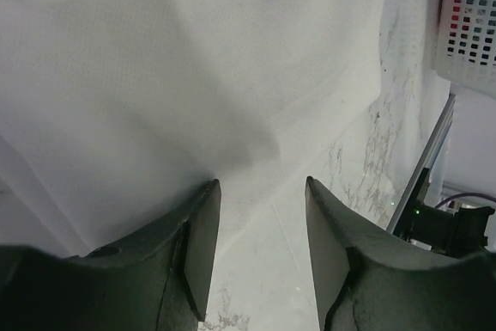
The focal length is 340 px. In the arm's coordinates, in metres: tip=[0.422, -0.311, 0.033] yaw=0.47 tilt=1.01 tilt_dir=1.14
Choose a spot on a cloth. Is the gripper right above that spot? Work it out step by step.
Cloth: at (157, 65)
Going straight down, the gripper lands at: (228, 175)
Offset right in the image: about -0.035 m
Offset up in the image: about 0.054 m
Image right, in the arm's axes = (cos(yaw), sin(yaw)) = (cos(0.47), sin(0.47)) = (0.892, 0.453)
Image up, in the arm's axes = (-sin(yaw), cos(yaw)) = (-0.453, 0.892)
Move = offset right * image right + offset up * image up = -0.035 * (0.892, 0.453) + 0.054 * (-0.453, 0.892) = (-0.056, 0.032) m
New position = tip + move = (0.422, -0.311) + (-0.056, 0.032) = (0.366, -0.279) m
Distance to move = sqrt((-0.056)^2 + 0.032^2) = 0.064 m
Lined up (within 0.02 m)? 0.064 >= 0.02, so no
